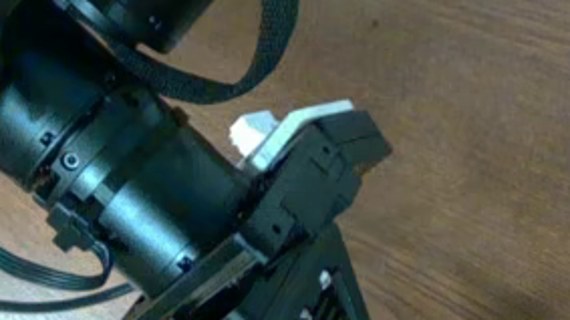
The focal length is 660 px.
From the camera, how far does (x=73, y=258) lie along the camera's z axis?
438 millimetres

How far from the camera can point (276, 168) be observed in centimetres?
22.1

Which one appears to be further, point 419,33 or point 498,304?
point 419,33

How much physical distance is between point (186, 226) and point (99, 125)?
0.134ft

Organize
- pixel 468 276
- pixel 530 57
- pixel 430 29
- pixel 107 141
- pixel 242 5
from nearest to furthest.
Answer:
pixel 107 141 → pixel 468 276 → pixel 530 57 → pixel 430 29 → pixel 242 5

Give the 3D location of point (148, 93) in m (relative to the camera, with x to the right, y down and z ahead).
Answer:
(-0.044, -0.021, 0.211)

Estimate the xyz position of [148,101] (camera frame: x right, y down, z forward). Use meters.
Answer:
(-0.044, -0.018, 0.209)

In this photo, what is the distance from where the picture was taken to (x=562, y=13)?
37.7 cm

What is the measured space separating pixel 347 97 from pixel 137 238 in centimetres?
22.9

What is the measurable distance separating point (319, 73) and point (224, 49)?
80mm

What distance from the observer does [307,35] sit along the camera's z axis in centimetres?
44.1

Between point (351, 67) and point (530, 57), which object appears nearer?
point (530, 57)

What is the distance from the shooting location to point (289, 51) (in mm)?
441

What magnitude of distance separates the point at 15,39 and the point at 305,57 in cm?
26.2

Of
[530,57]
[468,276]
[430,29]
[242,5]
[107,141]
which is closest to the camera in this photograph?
[107,141]

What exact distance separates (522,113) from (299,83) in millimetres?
138

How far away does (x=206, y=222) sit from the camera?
20.7 centimetres

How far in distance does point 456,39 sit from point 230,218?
23.7 centimetres

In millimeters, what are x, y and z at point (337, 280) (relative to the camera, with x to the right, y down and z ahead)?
(19, 45, 239)

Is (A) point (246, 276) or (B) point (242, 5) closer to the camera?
(A) point (246, 276)

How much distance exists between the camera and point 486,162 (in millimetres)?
356

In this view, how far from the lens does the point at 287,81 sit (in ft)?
1.414

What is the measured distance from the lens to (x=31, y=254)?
455mm
